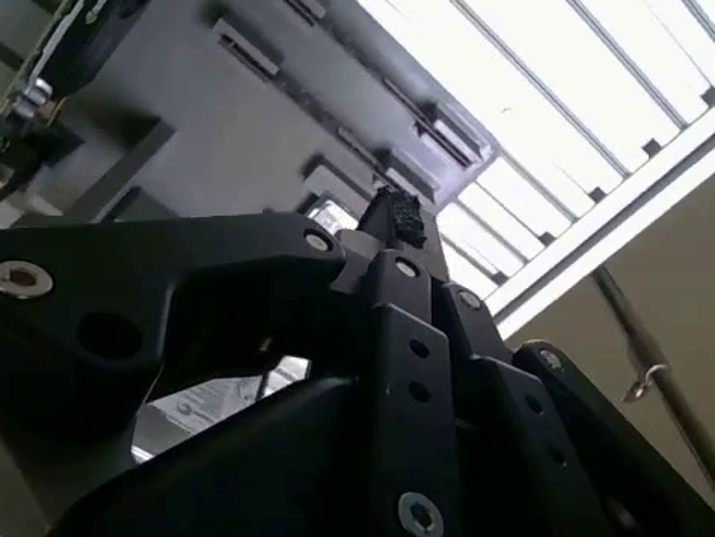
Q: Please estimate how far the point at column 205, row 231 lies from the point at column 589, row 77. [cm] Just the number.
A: 28.1
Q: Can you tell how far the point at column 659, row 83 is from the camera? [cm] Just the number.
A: 31.5
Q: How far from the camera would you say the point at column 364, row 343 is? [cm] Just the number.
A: 9.7
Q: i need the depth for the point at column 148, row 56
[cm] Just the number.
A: 31.0
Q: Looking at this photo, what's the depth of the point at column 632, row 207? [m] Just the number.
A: 0.357
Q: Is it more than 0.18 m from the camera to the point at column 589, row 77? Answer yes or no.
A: yes
